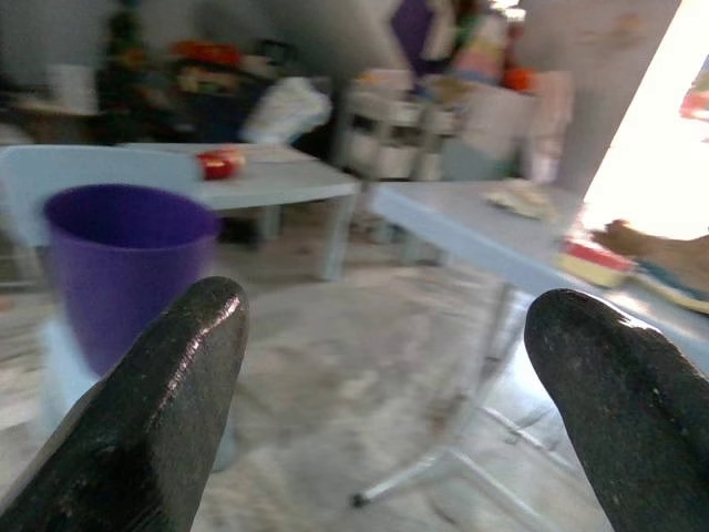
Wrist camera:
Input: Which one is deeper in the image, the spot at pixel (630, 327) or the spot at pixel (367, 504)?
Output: the spot at pixel (367, 504)
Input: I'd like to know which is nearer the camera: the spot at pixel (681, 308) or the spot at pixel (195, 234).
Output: the spot at pixel (681, 308)
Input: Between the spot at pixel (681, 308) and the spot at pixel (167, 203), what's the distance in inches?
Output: about 34.2 inches
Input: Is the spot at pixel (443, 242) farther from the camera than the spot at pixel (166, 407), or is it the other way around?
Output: the spot at pixel (443, 242)
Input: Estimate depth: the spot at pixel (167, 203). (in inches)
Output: about 35.3 inches
